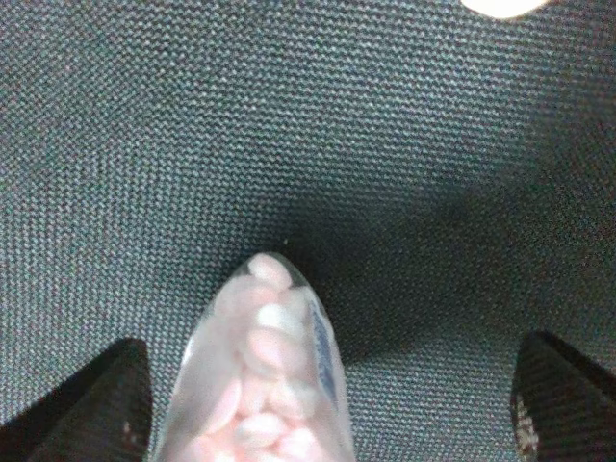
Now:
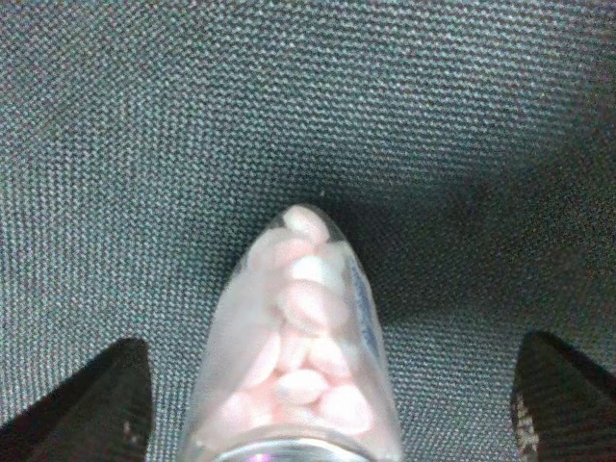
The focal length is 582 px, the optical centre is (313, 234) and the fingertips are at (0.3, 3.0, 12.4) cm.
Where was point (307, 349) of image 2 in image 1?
[267, 393]
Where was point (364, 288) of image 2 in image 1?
[324, 331]
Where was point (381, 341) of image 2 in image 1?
[342, 382]
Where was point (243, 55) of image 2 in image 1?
[209, 117]
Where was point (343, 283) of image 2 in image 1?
[302, 328]
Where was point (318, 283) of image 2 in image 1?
[277, 329]
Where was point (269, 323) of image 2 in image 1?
[230, 369]
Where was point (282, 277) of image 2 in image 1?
[244, 324]
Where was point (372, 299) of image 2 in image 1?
[335, 341]
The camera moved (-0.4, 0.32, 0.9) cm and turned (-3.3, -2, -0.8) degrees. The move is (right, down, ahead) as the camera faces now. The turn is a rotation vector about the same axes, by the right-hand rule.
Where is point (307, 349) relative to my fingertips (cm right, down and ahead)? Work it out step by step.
In image 1: (267, 393)
Lens distortion: small
Corrected for the turn = (267, 393) rotated by (3.3, 2, 0.8) degrees = (286, 357)
Parallax in x = 286 - 307 = -21 px
Pixels from centre = 286 - 313 = -27 px
Depth = (focal length * move right - pixels from centre * move ahead) / parallax = (582 * (-0.4) - (-27) * 0.9) / (-21) = (-232.8 - (-24.3)) / (-21) = -208.5 / (-21) = 9.9 cm
Right of the camera = (x - centre x) * depth / focal length = (307 - 313) * 9.9 / 582 = -0.1 cm
Down from the camera = (y - centre y) * depth / focal length = (349 - 234) * 9.9 / 582 = 2.0 cm
From the fingertips = (right, down, depth) - fingertips = (-0.1, 2.0, 9.9) - (0.3, 3.0, 12.4) = (-0.4, -1.0, -2.5) cm
Between the fingers? no
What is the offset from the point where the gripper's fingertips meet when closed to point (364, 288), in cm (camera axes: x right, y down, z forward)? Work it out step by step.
In image 1: (324, 331)
Lens distortion: small
Corrected for the turn = (324, 331) rotated by (3.3, 2, 0.8) degrees = (343, 297)
Parallax in x = 343 - 364 = -21 px
Pixels from centre = 343 - 313 = 30 px
Depth = (focal length * move right - pixels from centre * move ahead) / parallax = (582 * (-0.4) - 30 * 0.9) / (-21) = (-232.8 - 27) / (-21) = -259.8 / (-21) = 12.4 cm
Right of the camera = (x - centre x) * depth / focal length = (364 - 313) * 12.4 / 582 = 1.1 cm
Down from the camera = (y - centre y) * depth / focal length = (288 - 234) * 12.4 / 582 = 1.2 cm
From the fingertips = (right, down, depth) - fingertips = (1.1, 1.2, 12.4) - (0.3, 3.0, 12.4) = (0.8, -1.8, 0.0) cm
Between the fingers? maybe
